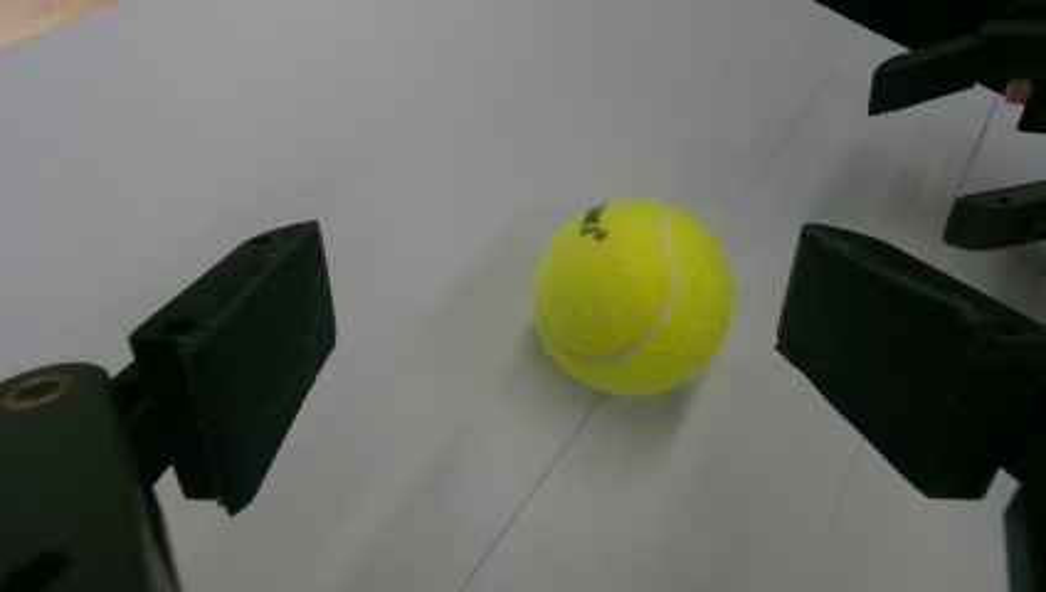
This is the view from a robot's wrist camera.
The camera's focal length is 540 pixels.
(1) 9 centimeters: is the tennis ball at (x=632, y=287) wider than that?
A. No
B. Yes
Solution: A. No
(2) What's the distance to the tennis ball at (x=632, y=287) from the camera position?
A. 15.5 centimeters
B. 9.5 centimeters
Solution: A. 15.5 centimeters
